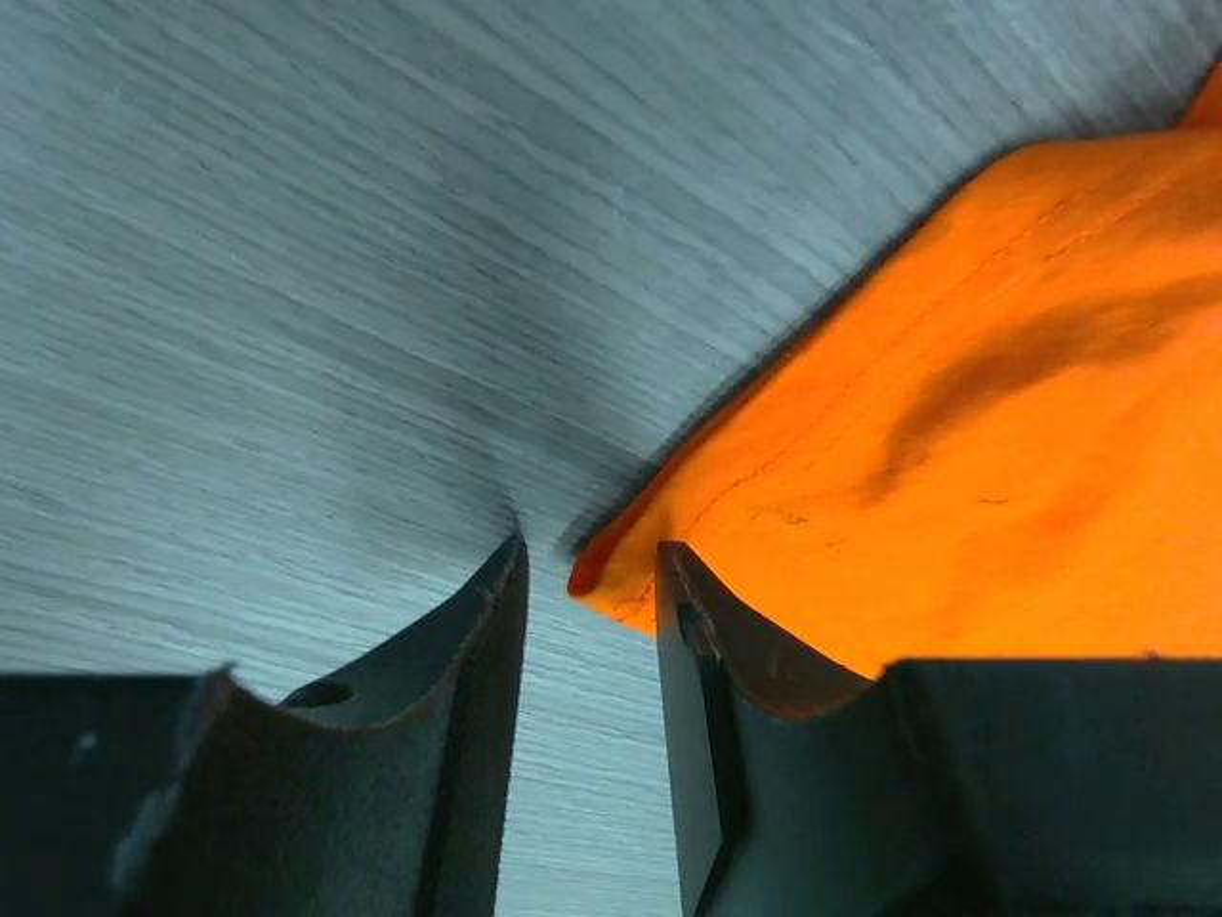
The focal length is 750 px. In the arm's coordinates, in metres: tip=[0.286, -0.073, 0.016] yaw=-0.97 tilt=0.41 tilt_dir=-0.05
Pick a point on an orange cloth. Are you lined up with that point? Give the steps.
Orange cloth: pixel (974, 469)
Where the gripper would land: (589, 538)
Error right in the image ≈ 0.083 m
Error up in the image ≈ 0.008 m
Image right, in the arm's axes = (cos(yaw), sin(yaw)) = (cos(-0.97), sin(-0.97)) = (0.565, -0.825)
Image up, in the arm's axes = (-sin(yaw), cos(yaw)) = (0.825, 0.565)
Move = error right × image right + error up × image up = 0.083 × (0.565, -0.825) + 0.008 × (0.825, 0.565) = (0.053, -0.064) m
New position = tip + move = (0.286, -0.073) + (0.053, -0.064) = (0.339, -0.137) m
Length of the move = √(0.053² + (-0.064)²) = 0.083 m
Lined up (within 0.02 m)? 0.083 ≥ 0.02, so no
